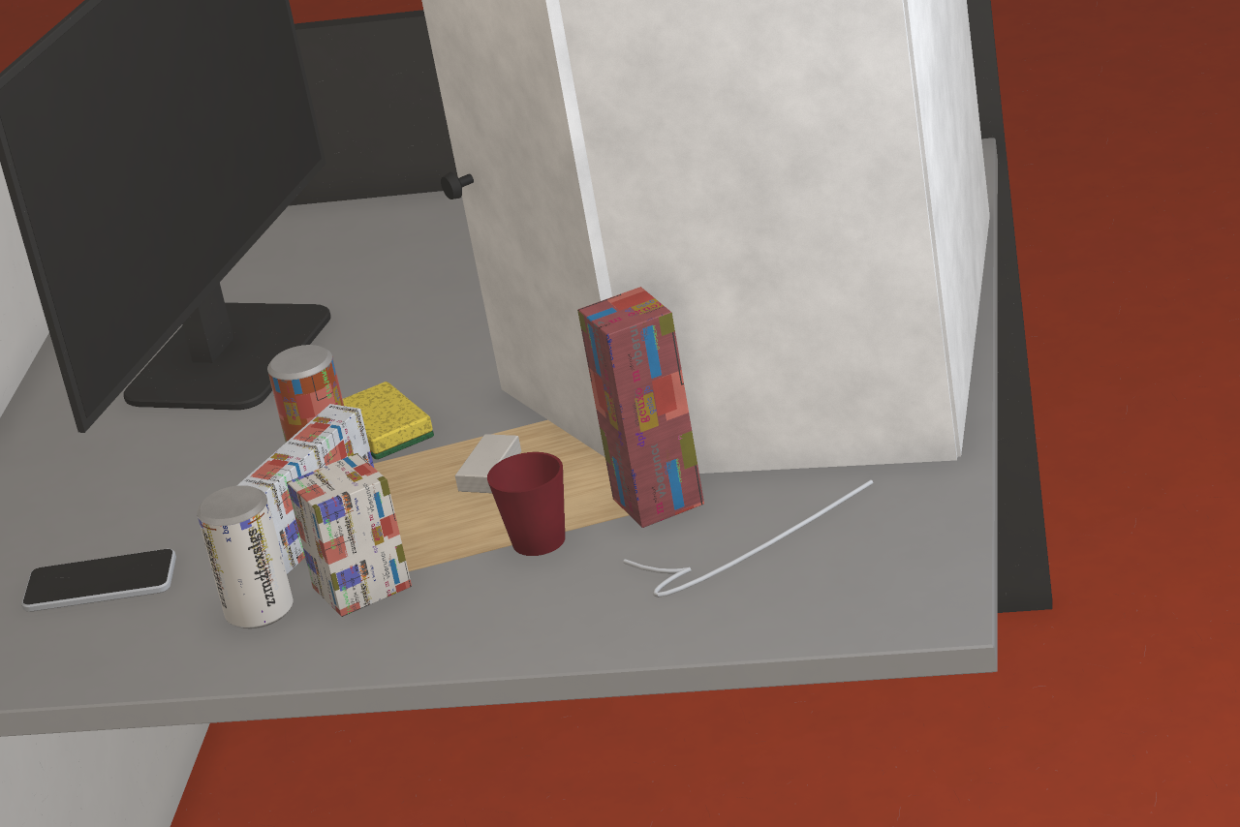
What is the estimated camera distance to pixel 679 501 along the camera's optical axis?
2.793m

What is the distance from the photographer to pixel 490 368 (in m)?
3.117

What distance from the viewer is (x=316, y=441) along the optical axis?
2.841 metres

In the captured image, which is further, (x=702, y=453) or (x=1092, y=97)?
(x=1092, y=97)

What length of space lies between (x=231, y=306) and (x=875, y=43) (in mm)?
1006

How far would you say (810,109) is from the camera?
8.665 feet

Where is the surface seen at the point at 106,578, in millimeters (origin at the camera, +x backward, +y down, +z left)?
(-2850, 160, 499)

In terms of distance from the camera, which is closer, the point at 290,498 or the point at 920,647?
the point at 920,647

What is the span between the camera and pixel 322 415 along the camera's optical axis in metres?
2.884

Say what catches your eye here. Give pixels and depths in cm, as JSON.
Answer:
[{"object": "block", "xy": [485, 461], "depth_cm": 290.4}]

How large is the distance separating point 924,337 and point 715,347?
19.9cm

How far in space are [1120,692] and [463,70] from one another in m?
1.246

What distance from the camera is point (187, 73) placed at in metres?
3.118

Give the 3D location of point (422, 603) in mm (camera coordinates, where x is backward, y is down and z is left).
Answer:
(-2735, 177, 184)

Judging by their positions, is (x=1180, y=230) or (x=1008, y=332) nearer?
(x=1008, y=332)

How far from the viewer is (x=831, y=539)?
2.719 m

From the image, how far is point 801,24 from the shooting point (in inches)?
102.37

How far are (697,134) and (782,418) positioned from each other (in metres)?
0.307
